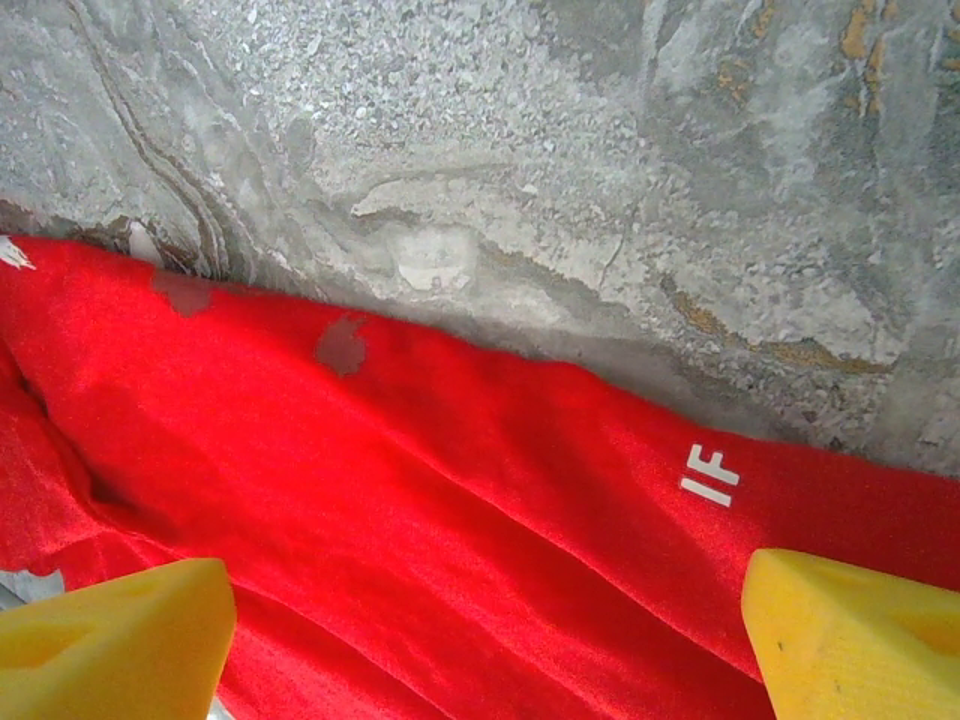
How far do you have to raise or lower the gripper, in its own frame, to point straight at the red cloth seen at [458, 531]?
down 2.8cm
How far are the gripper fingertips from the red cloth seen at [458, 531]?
5.2cm
